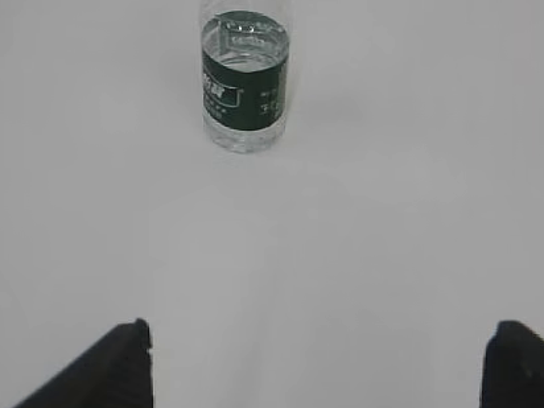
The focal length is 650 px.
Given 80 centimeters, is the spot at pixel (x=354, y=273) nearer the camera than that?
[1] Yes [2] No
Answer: 1
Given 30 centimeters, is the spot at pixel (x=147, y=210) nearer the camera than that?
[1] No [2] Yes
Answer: 1
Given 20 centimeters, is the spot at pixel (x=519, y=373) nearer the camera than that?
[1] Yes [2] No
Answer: 1
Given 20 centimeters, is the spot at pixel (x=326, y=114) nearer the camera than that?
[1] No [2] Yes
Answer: 1
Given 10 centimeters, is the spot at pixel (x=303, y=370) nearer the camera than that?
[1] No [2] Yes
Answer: 1
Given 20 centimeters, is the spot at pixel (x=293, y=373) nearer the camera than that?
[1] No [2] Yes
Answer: 1
